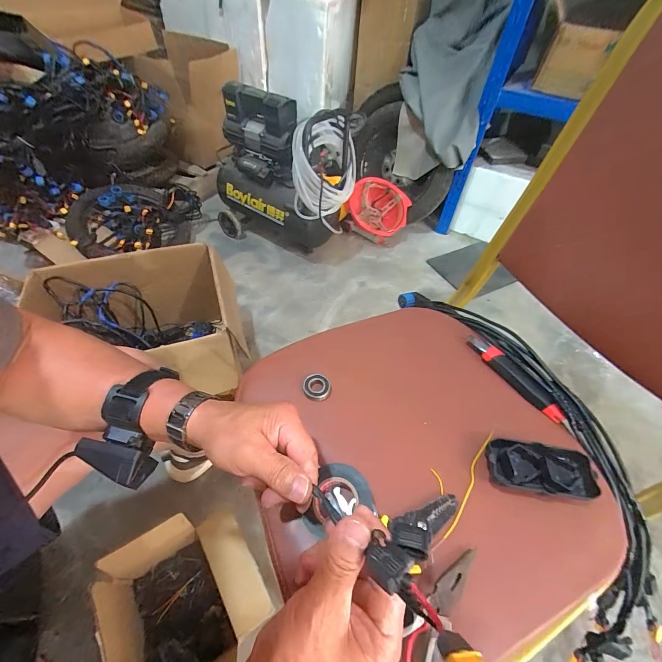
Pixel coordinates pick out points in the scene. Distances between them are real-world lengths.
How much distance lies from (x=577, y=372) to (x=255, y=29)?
1.71m

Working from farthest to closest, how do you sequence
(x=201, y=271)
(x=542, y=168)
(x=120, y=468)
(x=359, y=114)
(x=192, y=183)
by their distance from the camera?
1. (x=192, y=183)
2. (x=359, y=114)
3. (x=201, y=271)
4. (x=542, y=168)
5. (x=120, y=468)

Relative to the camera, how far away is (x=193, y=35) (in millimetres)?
1429

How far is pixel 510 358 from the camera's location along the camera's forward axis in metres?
0.45

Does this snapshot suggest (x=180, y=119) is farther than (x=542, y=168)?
Yes

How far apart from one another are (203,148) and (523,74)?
1.26 m

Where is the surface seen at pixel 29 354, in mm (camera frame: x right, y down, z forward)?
(-282, 22, 305)

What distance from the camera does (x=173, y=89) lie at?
121.5 centimetres

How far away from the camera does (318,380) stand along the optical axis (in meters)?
0.42

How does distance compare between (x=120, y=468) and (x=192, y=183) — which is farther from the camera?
(x=192, y=183)

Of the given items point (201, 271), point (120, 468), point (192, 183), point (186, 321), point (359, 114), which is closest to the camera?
point (120, 468)

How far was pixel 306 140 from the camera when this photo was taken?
920mm

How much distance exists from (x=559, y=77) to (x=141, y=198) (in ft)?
4.71

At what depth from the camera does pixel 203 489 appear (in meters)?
0.75

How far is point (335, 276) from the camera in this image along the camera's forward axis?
122.1cm

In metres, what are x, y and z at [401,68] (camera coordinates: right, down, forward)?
(0.275, -1.027, 1.273)

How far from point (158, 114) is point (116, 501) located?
4.147 ft

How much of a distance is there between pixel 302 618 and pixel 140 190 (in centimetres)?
142.1

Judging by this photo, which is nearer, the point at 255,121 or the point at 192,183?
the point at 255,121

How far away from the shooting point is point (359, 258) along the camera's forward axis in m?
1.29

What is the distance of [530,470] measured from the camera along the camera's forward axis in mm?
359

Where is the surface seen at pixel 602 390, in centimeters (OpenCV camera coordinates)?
(76.9, 16.9, 92.4)

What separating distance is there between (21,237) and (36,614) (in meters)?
1.08
